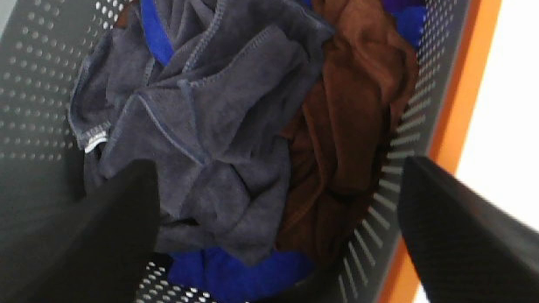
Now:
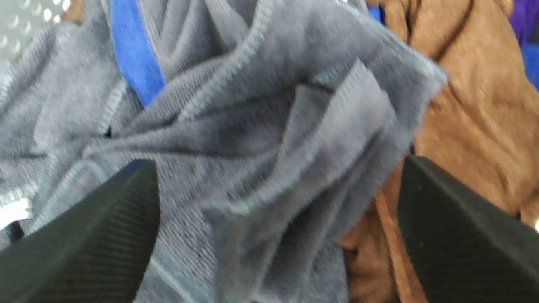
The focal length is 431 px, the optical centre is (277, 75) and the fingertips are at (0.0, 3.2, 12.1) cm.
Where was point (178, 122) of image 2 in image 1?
[182, 72]
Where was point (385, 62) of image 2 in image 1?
[298, 25]
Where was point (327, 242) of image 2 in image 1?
[274, 131]
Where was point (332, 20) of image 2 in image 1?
[267, 5]
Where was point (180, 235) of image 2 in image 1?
[186, 128]
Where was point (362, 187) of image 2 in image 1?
[291, 98]
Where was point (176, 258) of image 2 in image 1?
[185, 139]
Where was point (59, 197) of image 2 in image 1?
[122, 118]
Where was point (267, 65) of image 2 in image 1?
[228, 34]
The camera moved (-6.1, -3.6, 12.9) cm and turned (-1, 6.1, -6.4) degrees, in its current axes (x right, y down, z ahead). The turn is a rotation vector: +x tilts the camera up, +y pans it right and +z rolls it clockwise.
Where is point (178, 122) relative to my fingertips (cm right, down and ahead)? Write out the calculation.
In image 1: (182, 72)
Lens distortion: small
With the camera's turn undone = (182, 72) rotated by (1, -6.1, 6.4) degrees = (134, 51)
Shift in y = 51 - 122 = -71 px
Pixels from centre = 51 - 75 = -24 px
Depth = (focal length * move down - pixels from centre * move ahead) / shift = (431 * (-3.6) - (-24) * 12.9) / (-71) = (-1551.6 - (-309.6)) / (-71) = -1242 / (-71) = 17.5 cm
Right of the camera = (x - centre x) * depth / focal length = (178 - 277) * 17.5 / 431 = -4.0 cm
Down from the camera = (y - centre y) * depth / focal length = (122 - 75) * 17.5 / 431 = 1.9 cm
Offset = (right, down, depth) - fingertips = (-4.0, 1.9, 17.5) - (0.0, 3.2, 12.1) = (-4.0, -1.3, 5.4) cm
Between the fingers? no
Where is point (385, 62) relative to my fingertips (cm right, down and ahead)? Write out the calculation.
In image 1: (298, 25)
Lens distortion: small
With the camera's turn undone = (298, 25) rotated by (1, -6.1, 6.4) degrees = (258, 17)
Shift in x = 258 - 385 = -127 px
Pixels from centre = 258 - 277 = -19 px
Depth = (focal length * move right - pixels from centre * move ahead) / shift = (431 * (-6.1) - (-19) * 12.9) / (-127) = (-2629.1 - (-245.1)) / (-127) = -2384 / (-127) = 18.8 cm
Right of the camera = (x - centre x) * depth / focal length = (385 - 277) * 18.8 / 431 = 4.7 cm
Down from the camera = (y - centre y) * depth / focal length = (62 - 75) * 18.8 / 431 = -0.6 cm
Offset = (right, down, depth) - fingertips = (4.7, -0.6, 18.8) - (0.0, 3.2, 12.1) = (4.7, -3.8, 6.7) cm
Between the fingers? no
